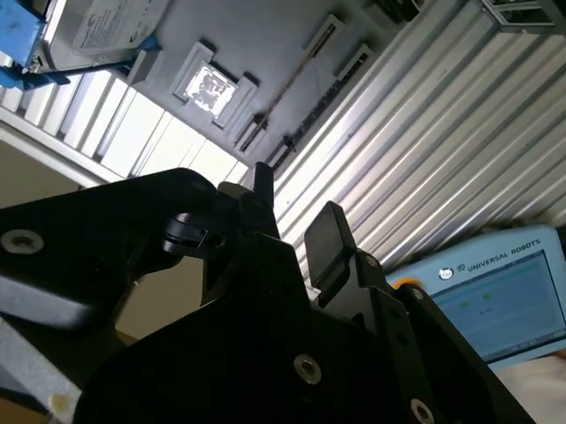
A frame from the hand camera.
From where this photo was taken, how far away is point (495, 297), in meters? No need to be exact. 0.42
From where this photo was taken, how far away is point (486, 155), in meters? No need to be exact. 0.37
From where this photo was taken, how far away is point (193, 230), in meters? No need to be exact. 0.10
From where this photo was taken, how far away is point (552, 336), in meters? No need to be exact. 0.45
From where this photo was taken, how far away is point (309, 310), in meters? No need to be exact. 0.08
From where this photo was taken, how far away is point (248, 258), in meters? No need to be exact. 0.09
